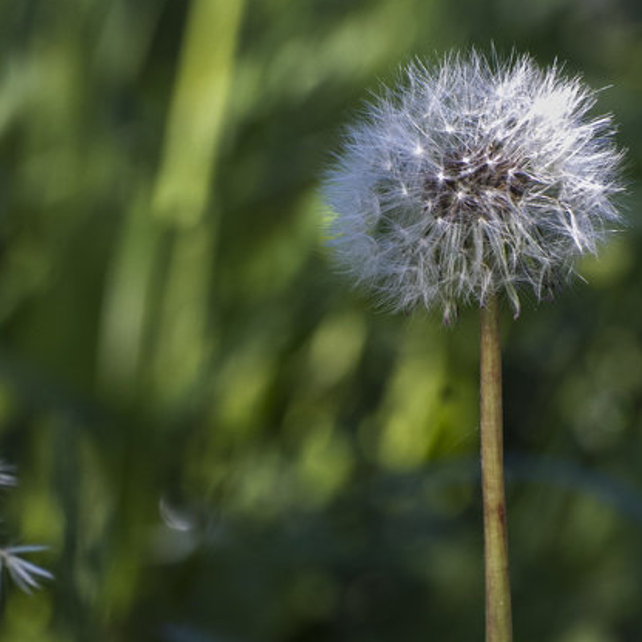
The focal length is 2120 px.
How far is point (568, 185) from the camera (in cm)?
32.0
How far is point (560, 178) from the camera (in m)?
0.319
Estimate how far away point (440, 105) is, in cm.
32.2
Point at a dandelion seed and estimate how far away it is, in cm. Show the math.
Pixel: (473, 184)
Endpoints: (334, 239), (611, 128)
Size in pixels = sqrt((611 - 334)^2 + (239 - 128)^2) = 298 px
True size ≈ 4.5 cm
Depth = focal length * true size / size in pixels = 2120 * 4.5 / 298 = 32.0 cm
